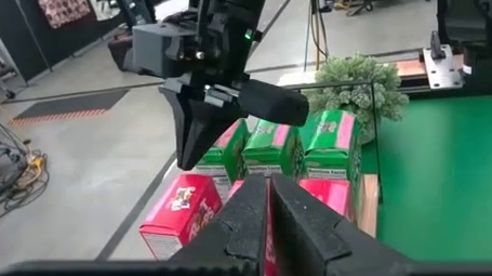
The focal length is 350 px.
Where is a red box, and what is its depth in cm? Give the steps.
Position in the image: (187, 206)
Endpoints: (148, 246), (211, 179)
Apparent span = sqrt((211 - 148)^2 + (246 - 179)^2) = 92 px
Physical span: about 8.0 cm
Distance from the camera = focal length * physical span / apparent span = 350 * 8.0 / 92 = 30.4 cm
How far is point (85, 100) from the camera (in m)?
3.696
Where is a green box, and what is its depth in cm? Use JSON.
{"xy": [271, 154], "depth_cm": 34.2}
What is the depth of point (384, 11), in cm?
345.8
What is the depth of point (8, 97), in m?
4.406
